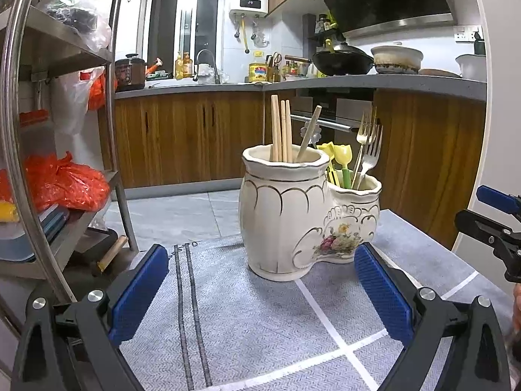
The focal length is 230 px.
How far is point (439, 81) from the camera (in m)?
0.39
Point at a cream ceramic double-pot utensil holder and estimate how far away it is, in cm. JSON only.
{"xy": [298, 220], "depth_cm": 20.3}
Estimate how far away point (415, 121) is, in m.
0.52
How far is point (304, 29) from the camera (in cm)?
175.5
